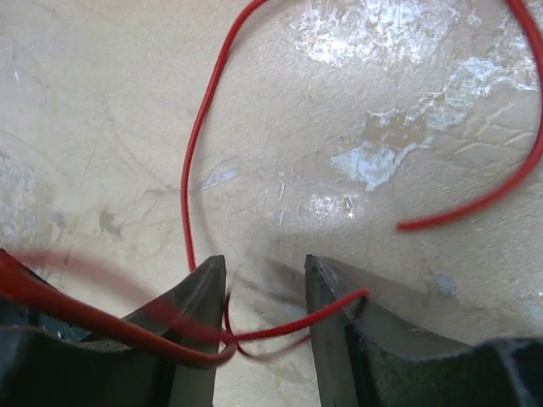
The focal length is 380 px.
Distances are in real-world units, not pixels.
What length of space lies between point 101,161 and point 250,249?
11.4 cm

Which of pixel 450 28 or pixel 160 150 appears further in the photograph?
pixel 160 150

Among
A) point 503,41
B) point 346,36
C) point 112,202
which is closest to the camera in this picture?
point 503,41

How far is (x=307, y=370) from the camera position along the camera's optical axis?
15.8 cm

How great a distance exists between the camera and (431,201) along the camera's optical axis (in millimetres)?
124

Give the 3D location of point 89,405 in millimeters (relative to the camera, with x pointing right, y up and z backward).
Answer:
(-22, -24, -44)

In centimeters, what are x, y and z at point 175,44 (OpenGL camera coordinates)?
(-4.5, 7.4, -17.9)

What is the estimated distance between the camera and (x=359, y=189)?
0.451 feet

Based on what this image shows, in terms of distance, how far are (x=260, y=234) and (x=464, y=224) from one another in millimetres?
80

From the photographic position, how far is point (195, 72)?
0.174 metres

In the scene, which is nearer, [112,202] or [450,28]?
[450,28]

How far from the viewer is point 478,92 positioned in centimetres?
11.4

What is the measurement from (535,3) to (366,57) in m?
0.047

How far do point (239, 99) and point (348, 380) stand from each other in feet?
0.398

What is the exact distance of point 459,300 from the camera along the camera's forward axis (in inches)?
4.83

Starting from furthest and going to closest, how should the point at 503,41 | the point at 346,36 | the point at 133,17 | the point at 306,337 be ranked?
the point at 133,17 > the point at 306,337 > the point at 346,36 > the point at 503,41

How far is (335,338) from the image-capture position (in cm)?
8.9

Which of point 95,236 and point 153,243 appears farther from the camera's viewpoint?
point 95,236

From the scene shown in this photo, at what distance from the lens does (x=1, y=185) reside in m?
0.301

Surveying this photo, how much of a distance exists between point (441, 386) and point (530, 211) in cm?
9.0

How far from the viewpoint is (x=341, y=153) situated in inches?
5.50

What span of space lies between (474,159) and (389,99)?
0.033m

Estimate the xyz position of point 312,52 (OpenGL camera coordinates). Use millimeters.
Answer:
(15, 55, -141)
